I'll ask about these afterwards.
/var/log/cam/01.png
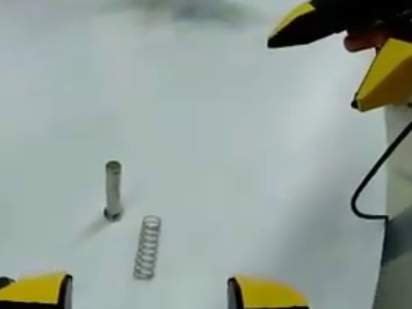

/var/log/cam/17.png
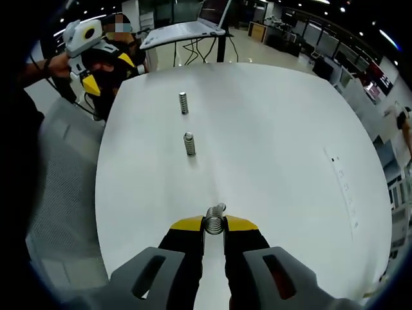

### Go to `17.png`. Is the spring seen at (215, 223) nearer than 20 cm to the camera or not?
yes

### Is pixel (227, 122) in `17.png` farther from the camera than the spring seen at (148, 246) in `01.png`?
yes

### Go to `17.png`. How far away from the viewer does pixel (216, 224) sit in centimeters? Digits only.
10.6

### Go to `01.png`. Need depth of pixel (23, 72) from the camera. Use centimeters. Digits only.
39.5

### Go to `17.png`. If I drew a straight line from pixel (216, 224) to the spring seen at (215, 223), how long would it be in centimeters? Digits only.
0.2

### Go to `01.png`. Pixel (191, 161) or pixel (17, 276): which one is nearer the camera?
pixel (17, 276)

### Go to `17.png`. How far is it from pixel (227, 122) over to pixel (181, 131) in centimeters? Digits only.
10.3

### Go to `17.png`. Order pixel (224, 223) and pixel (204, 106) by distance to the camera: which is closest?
pixel (224, 223)

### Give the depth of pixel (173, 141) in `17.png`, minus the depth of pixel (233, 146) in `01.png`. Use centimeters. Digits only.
-8.7

